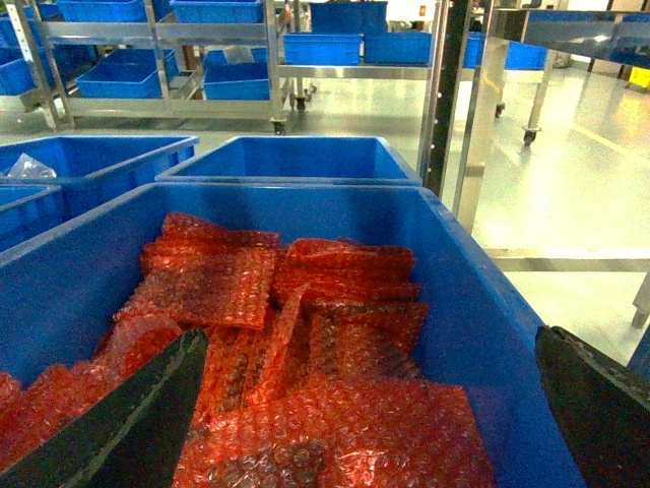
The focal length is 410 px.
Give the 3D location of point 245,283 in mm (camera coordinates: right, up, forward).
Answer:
(-85, -30, 392)

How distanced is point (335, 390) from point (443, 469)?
0.249 feet

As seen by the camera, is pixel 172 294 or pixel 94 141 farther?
pixel 94 141

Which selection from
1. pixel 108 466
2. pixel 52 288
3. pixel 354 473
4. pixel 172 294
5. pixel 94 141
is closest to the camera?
pixel 108 466

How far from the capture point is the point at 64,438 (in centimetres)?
6.4

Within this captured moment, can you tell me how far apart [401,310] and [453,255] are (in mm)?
98

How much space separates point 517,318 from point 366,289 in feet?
0.66

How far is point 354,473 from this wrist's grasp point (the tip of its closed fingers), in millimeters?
140

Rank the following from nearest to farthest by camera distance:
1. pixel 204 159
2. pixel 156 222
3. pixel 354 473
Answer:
pixel 354 473 < pixel 156 222 < pixel 204 159

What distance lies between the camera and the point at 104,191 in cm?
56.5

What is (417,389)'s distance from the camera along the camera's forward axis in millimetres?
264

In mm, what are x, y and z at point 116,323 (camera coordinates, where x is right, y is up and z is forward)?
(-208, -69, 387)

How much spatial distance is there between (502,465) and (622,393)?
6.61 inches

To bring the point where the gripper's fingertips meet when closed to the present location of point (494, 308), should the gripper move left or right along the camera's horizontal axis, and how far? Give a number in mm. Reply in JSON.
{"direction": "right", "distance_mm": 85}

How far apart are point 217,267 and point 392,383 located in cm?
22.7

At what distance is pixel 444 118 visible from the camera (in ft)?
2.41

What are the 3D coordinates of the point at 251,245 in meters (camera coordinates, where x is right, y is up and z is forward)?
(-0.093, 0.008, 0.462)

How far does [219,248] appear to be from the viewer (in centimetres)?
45.4

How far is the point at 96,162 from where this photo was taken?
945 mm

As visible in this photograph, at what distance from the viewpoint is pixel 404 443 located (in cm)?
22.6

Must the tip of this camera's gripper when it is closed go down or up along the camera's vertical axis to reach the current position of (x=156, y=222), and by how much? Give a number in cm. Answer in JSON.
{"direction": "up", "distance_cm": 5.9}

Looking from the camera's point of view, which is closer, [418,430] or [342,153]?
[418,430]

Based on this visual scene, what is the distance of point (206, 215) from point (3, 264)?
0.825 feet

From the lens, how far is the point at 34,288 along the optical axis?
292mm

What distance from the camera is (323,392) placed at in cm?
25.6

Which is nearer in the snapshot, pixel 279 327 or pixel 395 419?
pixel 395 419

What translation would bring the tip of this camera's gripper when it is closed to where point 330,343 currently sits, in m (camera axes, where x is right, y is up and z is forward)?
(-0.011, -0.055, 0.247)
